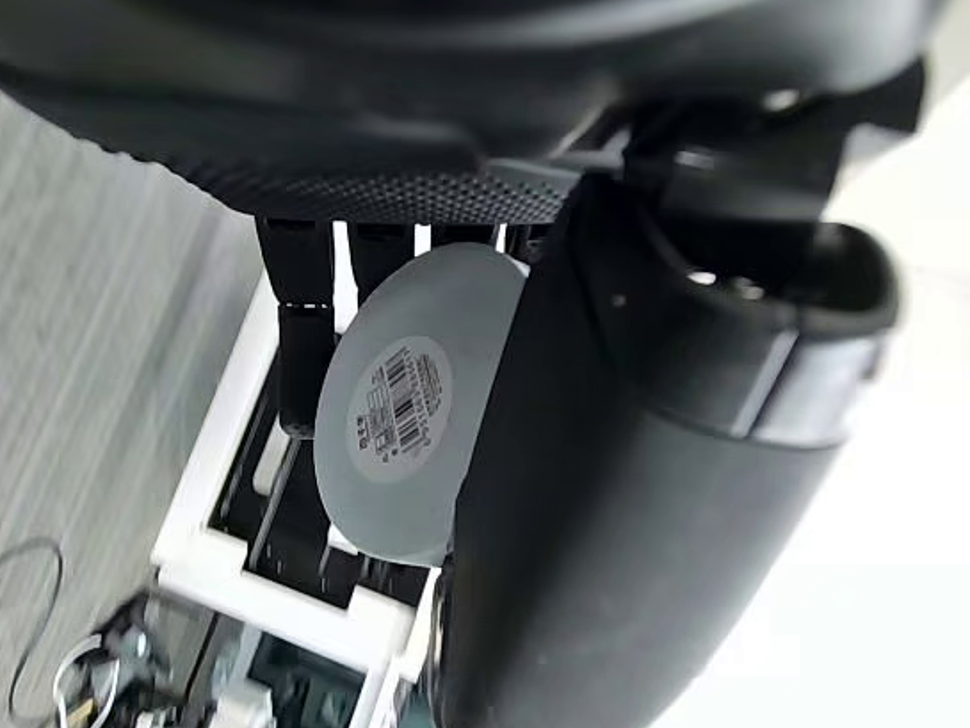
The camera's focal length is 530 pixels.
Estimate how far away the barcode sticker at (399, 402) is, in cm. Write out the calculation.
Actual size ≈ 2.9 cm
Edges: (399, 340), (399, 479)
Size in pixels = 479 − 340 = 139 px
Depth = focal length × actual size ÷ size in pixels = 530 × 2.9 ÷ 139 = 11.1 cm
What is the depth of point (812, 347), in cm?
4.0
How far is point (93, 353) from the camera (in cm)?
103.3
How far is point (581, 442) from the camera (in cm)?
4.7
